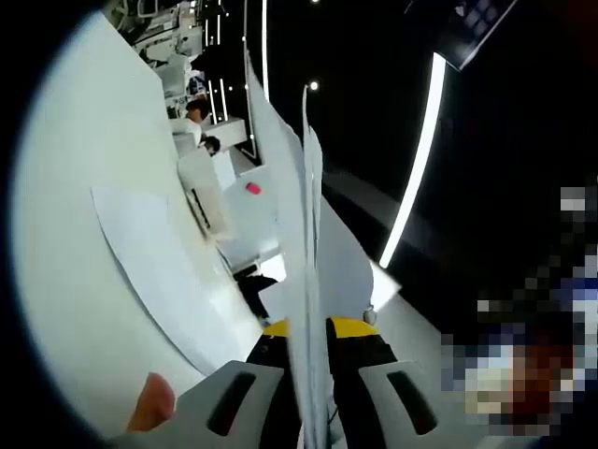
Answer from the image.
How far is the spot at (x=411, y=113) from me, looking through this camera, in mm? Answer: 1803 mm
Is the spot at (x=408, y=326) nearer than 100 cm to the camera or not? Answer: No
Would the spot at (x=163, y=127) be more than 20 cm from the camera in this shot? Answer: Yes
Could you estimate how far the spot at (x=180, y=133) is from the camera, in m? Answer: 1.25 m
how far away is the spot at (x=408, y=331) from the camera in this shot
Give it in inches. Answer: 92 in
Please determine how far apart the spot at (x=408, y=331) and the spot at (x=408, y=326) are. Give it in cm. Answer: 8 cm
